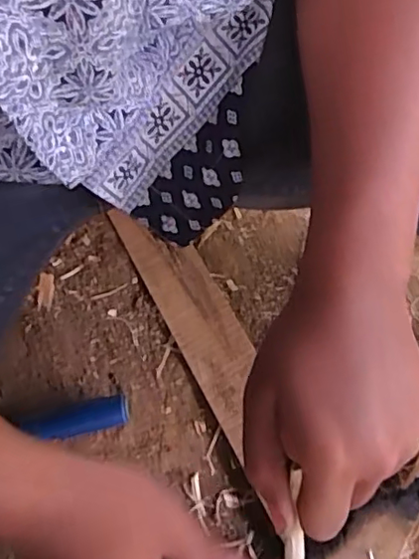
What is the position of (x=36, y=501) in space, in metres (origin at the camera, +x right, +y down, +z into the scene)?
(-0.076, 0.097, 0.279)

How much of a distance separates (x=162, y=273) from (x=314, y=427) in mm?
317

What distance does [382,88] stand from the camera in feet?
0.929

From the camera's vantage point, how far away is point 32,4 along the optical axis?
0.213 m

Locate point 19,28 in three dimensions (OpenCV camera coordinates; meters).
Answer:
(-0.071, -0.094, 0.218)

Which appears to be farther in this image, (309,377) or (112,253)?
(112,253)

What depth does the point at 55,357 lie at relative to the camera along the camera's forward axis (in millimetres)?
535

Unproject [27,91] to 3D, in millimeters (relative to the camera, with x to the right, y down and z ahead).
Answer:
(-76, -79, 245)

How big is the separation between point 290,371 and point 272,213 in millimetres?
330

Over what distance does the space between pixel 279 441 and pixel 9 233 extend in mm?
195

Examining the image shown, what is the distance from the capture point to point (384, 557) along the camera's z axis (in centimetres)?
45.0

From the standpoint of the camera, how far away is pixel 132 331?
0.553 metres

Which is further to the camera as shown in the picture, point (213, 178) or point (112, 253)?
point (112, 253)

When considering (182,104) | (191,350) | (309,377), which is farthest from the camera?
(191,350)

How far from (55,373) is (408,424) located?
13.18 inches

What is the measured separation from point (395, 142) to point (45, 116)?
0.170 metres

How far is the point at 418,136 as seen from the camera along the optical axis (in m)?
0.288

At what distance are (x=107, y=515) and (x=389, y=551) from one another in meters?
0.260

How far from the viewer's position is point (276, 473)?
0.286 m

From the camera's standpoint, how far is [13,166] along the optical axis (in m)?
0.300

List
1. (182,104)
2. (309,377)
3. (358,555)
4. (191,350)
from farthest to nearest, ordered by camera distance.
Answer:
(191,350)
(358,555)
(182,104)
(309,377)

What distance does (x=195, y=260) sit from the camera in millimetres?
565

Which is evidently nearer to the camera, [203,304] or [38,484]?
[38,484]
